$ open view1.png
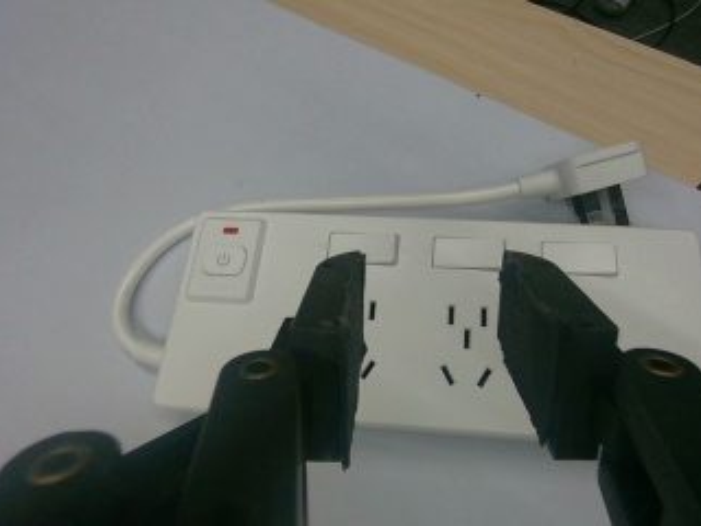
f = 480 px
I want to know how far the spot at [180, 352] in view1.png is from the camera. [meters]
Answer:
about 0.195 metres
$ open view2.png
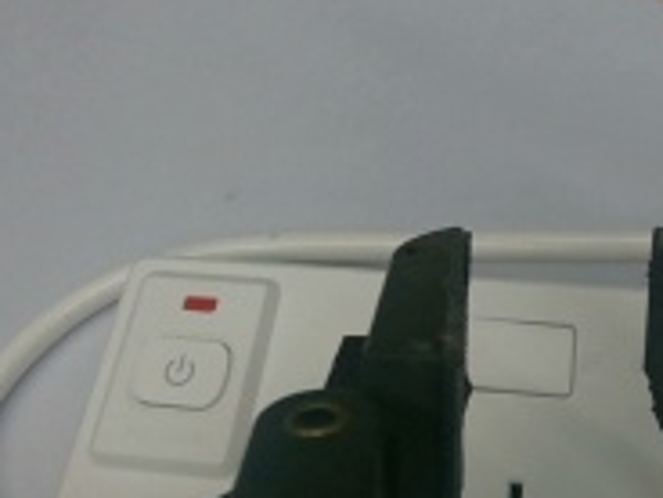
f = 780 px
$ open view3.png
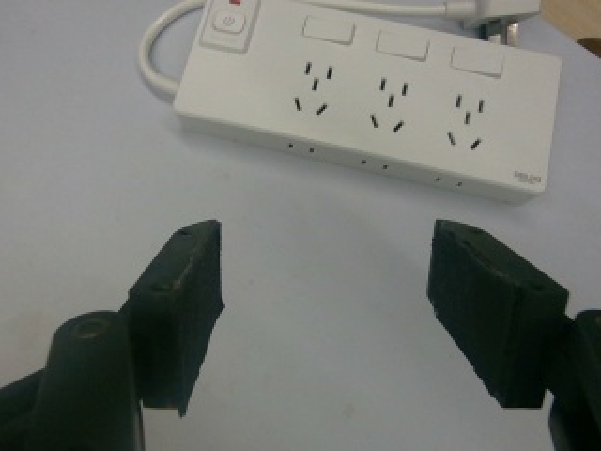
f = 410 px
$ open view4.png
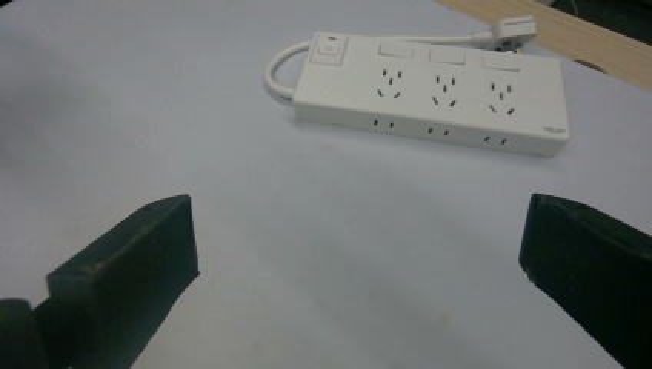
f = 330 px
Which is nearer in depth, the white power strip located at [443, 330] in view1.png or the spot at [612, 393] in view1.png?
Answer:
the spot at [612, 393] in view1.png
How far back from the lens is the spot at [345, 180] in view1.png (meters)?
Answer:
about 0.242 metres
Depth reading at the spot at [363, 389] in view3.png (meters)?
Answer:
about 0.224 metres
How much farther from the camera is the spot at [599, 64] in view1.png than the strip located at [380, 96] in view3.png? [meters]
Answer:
0.042 metres
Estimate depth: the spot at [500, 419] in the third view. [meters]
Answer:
about 0.222 metres
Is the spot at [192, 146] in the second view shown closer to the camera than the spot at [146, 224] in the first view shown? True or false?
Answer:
true
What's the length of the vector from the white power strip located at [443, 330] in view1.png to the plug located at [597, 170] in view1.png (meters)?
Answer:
about 0.092 metres
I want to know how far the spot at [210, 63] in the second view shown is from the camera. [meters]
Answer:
about 0.227 metres
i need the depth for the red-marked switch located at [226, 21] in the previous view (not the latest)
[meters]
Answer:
about 0.238 metres
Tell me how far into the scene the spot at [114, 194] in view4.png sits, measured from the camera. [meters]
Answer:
about 0.265 metres
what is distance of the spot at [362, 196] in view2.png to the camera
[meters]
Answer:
about 0.195 metres
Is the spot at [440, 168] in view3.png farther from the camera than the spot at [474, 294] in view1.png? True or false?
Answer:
true
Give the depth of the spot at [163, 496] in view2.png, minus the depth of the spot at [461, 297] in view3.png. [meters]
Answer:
0.056 metres
